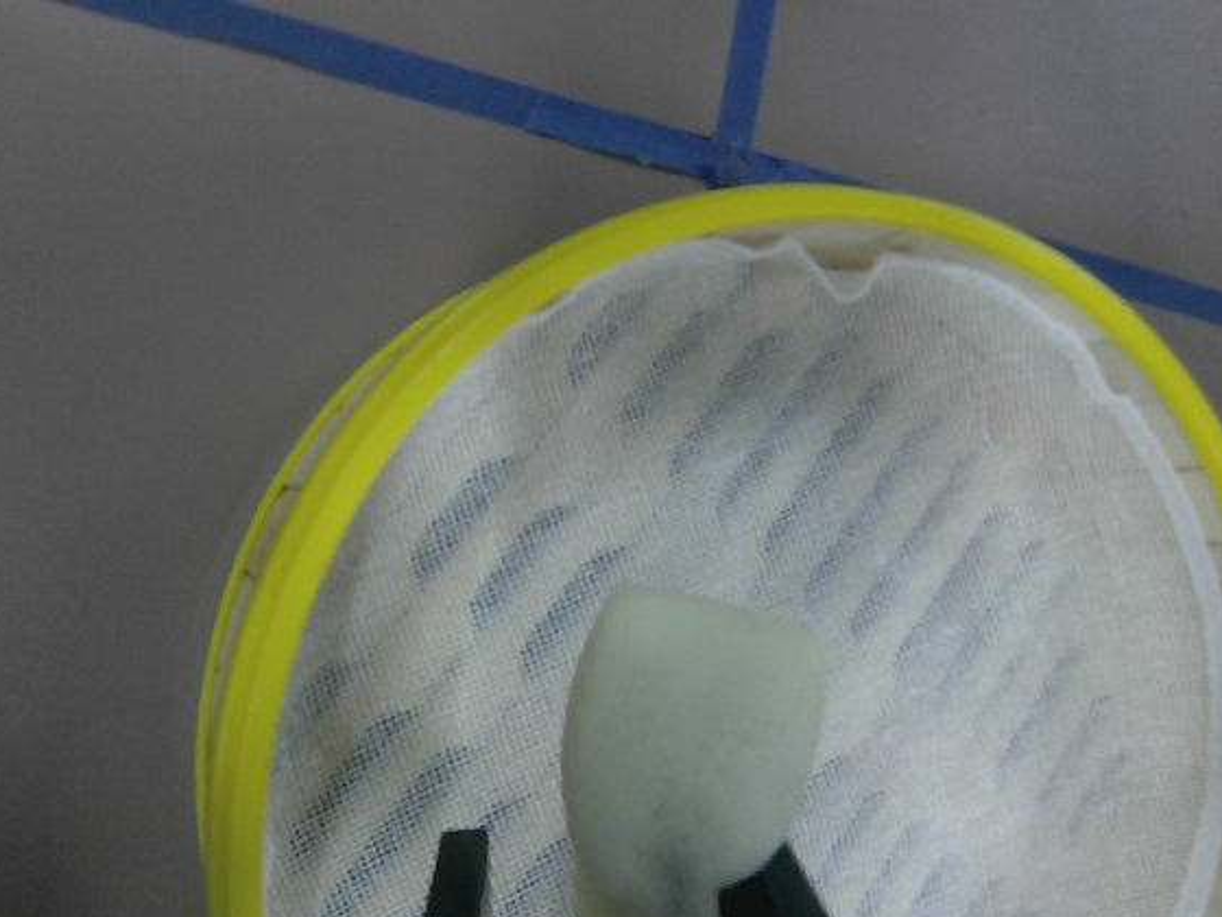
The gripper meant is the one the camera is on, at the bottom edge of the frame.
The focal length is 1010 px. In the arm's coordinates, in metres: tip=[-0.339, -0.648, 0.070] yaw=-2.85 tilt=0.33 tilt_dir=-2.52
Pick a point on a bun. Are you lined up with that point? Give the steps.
Bun: at (692, 743)
Where the gripper would land: (612, 890)
Error right in the image ~ 0.009 m
Error up in the image ~ 0.024 m
Image right, in the arm's axes = (cos(yaw), sin(yaw)) = (cos(-2.85), sin(-2.85)) = (-0.958, -0.287)
Image up, in the arm's axes = (-sin(yaw), cos(yaw)) = (0.287, -0.958)
Move = error right * image right + error up * image up = 0.009 * (-0.958, -0.287) + 0.024 * (0.287, -0.958) = (-0.002, -0.026) m
Target = tip + move = (-0.339, -0.648) + (-0.002, -0.026) = (-0.341, -0.674) m
Distance to move = sqrt((-0.002)**2 + (-0.026)**2) = 0.026 m
Lined up (within 0.02 m)? 0.026 >= 0.02, so no
